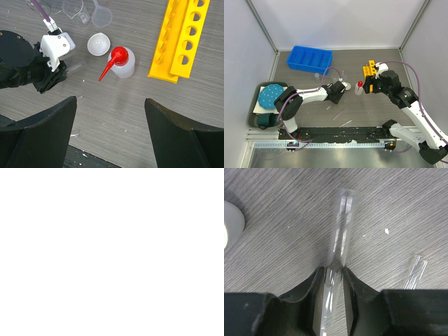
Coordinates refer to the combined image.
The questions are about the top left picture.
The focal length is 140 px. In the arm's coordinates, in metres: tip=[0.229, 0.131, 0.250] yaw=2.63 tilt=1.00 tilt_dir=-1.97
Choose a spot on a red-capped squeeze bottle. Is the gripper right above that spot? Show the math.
Red-capped squeeze bottle: pixel (121, 63)
Going straight down, the gripper lands at: (126, 100)
Error right in the picture: about 0.000 m
Error up in the picture: about 0.069 m
Picture right, in the arm's axes = (cos(yaw), sin(yaw)) = (cos(2.63), sin(2.63)) = (-0.872, 0.490)
Picture up, in the arm's axes = (-sin(yaw), cos(yaw)) = (-0.490, -0.872)
Move = error right * picture right + error up * picture up = 0.000 * (-0.872, 0.490) + 0.069 * (-0.490, -0.872) = (-0.034, -0.060) m
Goal = tip + move = (0.229, 0.131) + (-0.034, -0.060) = (0.195, 0.071) m
Length of the move = sqrt((-0.034)^2 + (-0.060)^2) = 0.069 m
Lined up (within 0.02 m)? 0.069 >= 0.02, so no
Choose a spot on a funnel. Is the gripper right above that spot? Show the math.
Funnel: pixel (101, 15)
Going straight down, the gripper lands at: (126, 100)
Error right in the picture: about -0.072 m
Error up in the picture: about 0.251 m
Picture right, in the arm's axes = (cos(yaw), sin(yaw)) = (cos(2.63), sin(2.63)) = (-0.872, 0.490)
Picture up, in the arm's axes = (-sin(yaw), cos(yaw)) = (-0.490, -0.872)
Move = error right * picture right + error up * picture up = -0.072 * (-0.872, 0.490) + 0.251 * (-0.490, -0.872) = (-0.060, -0.254) m
Goal = tip + move = (0.229, 0.131) + (-0.060, -0.254) = (0.169, -0.123) m
Length of the move = sqrt((-0.060)^2 + (-0.254)^2) = 0.261 m
Lined up (within 0.02 m)? 0.261 >= 0.02, so no
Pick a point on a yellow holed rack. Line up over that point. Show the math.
Yellow holed rack: pixel (180, 38)
Going straight down, the gripper lands at: (126, 100)
Error right in the picture: about 0.121 m
Error up in the picture: about 0.130 m
Picture right, in the arm's axes = (cos(yaw), sin(yaw)) = (cos(2.63), sin(2.63)) = (-0.872, 0.490)
Picture up, in the arm's axes = (-sin(yaw), cos(yaw)) = (-0.490, -0.872)
Move = error right * picture right + error up * picture up = 0.121 * (-0.872, 0.490) + 0.130 * (-0.490, -0.872) = (-0.169, -0.054) m
Goal = tip + move = (0.229, 0.131) + (-0.169, -0.054) = (0.060, 0.077) m
Length of the move = sqrt((-0.169)^2 + (-0.054)^2) = 0.177 m
Already lined up (within 0.02 m)? 0.177 >= 0.02, so no
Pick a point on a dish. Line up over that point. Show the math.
Dish: pixel (98, 44)
Going straight down, the gripper lands at: (126, 100)
Error right in the picture: about -0.076 m
Error up in the picture: about 0.157 m
Picture right, in the arm's axes = (cos(yaw), sin(yaw)) = (cos(2.63), sin(2.63)) = (-0.872, 0.490)
Picture up, in the arm's axes = (-sin(yaw), cos(yaw)) = (-0.490, -0.872)
Move = error right * picture right + error up * picture up = -0.076 * (-0.872, 0.490) + 0.157 * (-0.490, -0.872) = (-0.011, -0.174) m
Goal = tip + move = (0.229, 0.131) + (-0.011, -0.174) = (0.218, -0.043) m
Length of the move = sqrt((-0.011)^2 + (-0.174)^2) = 0.174 m
Already lined up (within 0.02 m)? 0.174 >= 0.02, so no
